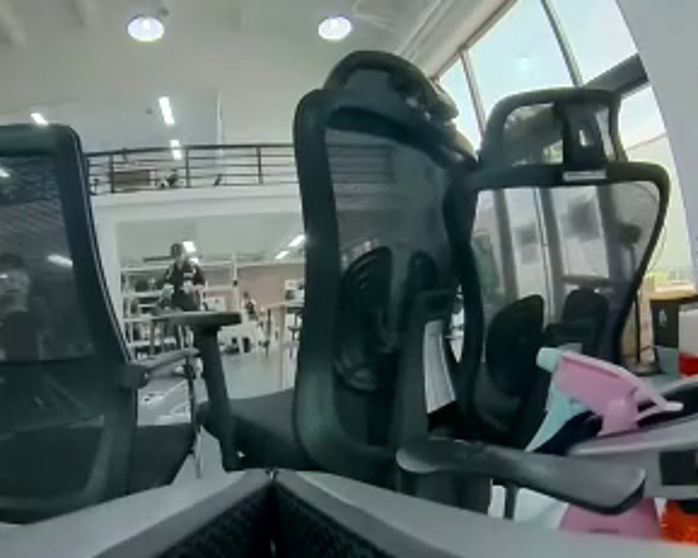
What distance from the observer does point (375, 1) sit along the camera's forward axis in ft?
14.54

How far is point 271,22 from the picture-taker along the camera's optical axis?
4730 mm

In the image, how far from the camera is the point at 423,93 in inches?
24.42

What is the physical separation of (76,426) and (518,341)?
904 millimetres

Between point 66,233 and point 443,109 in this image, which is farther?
point 443,109

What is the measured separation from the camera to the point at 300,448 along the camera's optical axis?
0.53m

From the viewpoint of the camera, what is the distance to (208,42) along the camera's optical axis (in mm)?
4652

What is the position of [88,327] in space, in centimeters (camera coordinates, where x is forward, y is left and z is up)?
(42.7, 36.3, -6.8)

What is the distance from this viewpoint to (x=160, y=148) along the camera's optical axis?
5020mm

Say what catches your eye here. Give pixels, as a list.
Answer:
- pink spray bottle [605,390]

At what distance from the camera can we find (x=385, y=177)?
631mm

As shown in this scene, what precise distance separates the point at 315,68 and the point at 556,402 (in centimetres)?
619.9

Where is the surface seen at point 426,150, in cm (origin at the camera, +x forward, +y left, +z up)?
(68.4, -15.0, 24.0)

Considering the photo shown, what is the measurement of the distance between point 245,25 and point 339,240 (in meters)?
5.79

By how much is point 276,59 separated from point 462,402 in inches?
230.71

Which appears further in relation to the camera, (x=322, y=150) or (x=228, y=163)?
(x=228, y=163)

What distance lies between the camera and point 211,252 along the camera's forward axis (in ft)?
17.53

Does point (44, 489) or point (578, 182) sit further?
point (578, 182)
